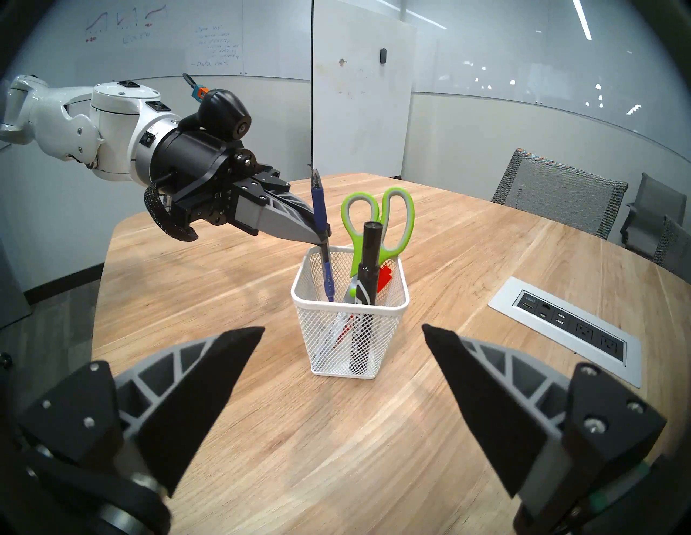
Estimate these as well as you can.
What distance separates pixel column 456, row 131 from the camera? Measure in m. 2.438 m.
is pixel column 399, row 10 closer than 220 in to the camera Yep.
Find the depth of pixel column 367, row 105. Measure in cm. 224.2 cm.
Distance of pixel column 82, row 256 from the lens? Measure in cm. 144.5 cm.
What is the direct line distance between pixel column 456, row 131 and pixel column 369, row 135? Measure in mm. 870 mm.
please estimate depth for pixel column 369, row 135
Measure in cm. 240.2 cm.
